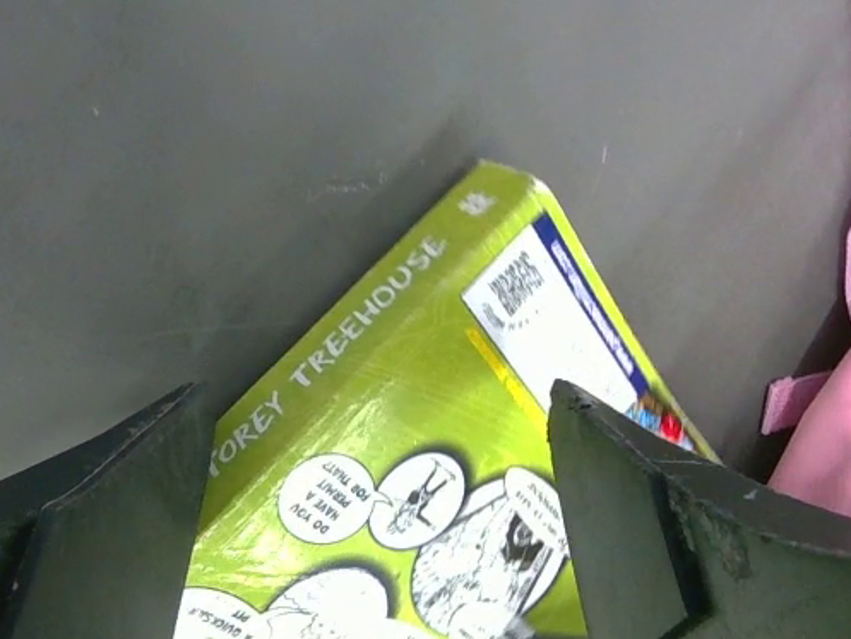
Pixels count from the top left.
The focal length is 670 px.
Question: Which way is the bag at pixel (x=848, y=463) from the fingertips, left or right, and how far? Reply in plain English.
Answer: Probably 160 millimetres to the right.

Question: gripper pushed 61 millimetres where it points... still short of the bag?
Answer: No

